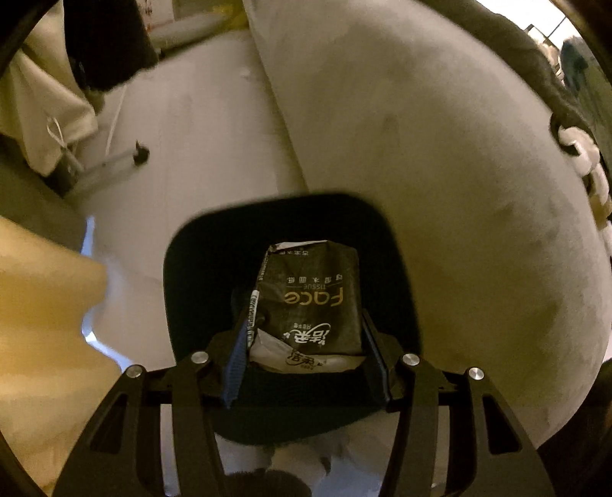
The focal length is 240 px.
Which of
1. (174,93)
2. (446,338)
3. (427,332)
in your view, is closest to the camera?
(446,338)

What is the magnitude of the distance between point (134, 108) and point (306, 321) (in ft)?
2.92

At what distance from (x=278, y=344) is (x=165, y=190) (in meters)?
0.54

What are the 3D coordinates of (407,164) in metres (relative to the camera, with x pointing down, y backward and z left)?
(-0.078, -0.184, -0.092)

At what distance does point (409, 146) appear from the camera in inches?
6.94

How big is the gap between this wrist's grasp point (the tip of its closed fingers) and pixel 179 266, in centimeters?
12.6

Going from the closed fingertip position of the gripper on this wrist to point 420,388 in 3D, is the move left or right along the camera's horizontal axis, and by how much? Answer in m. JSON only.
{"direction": "right", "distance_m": 0.037}

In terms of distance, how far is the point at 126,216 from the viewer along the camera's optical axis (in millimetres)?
446

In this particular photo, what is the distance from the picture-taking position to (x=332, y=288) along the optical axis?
117 mm

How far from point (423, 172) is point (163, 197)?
53.1 centimetres

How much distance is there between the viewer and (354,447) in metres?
0.28

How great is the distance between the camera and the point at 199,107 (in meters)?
0.56

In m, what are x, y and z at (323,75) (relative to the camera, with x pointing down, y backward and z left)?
(-0.259, -0.269, -0.029)

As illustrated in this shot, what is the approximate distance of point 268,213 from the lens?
224 millimetres

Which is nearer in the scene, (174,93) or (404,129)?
(404,129)

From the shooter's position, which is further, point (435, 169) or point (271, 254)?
point (435, 169)

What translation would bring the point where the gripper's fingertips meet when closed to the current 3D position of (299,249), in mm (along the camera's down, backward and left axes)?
(-37, -6, 2)

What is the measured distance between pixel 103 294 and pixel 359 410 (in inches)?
21.96

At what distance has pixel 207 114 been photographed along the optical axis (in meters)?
0.55

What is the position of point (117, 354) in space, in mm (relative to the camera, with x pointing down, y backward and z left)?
(231, -371, 425)

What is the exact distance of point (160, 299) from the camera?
1.391 feet

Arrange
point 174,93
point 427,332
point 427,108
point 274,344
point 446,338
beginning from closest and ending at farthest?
1. point 274,344
2. point 427,108
3. point 446,338
4. point 427,332
5. point 174,93

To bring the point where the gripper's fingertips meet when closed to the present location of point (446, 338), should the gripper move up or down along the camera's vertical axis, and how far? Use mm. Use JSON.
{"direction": "down", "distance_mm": 41}

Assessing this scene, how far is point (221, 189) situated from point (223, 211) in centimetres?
34.0

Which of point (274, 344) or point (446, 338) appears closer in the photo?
point (274, 344)

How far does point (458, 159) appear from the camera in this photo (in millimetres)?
138

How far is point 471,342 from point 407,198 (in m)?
0.14
